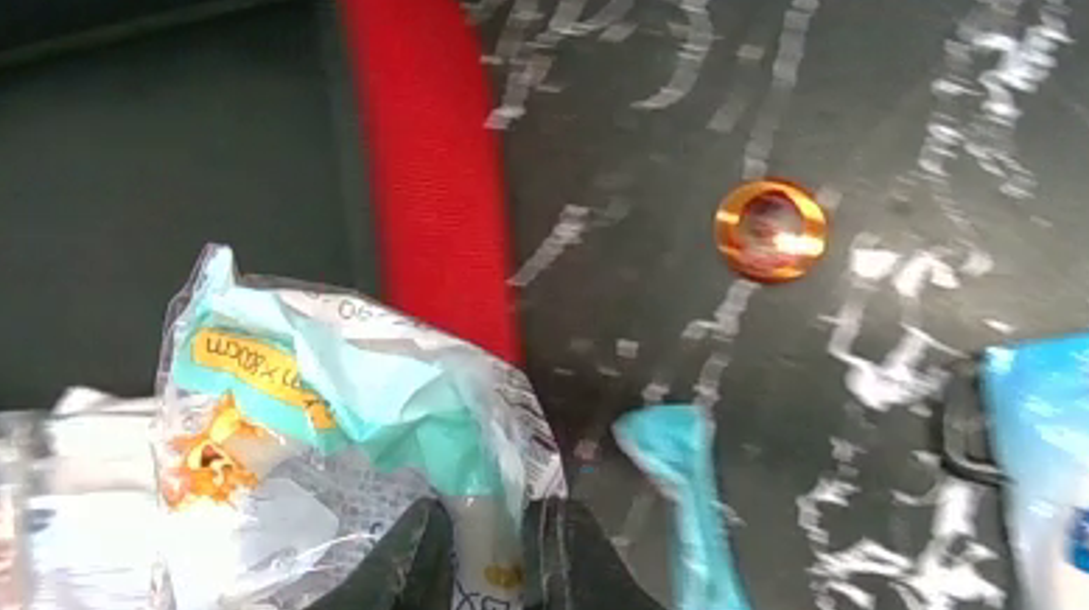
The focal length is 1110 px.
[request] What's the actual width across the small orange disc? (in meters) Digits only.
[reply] 0.03
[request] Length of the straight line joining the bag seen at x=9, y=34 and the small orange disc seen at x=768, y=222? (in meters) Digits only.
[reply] 0.22
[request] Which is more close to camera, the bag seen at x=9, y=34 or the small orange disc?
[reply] small orange disc
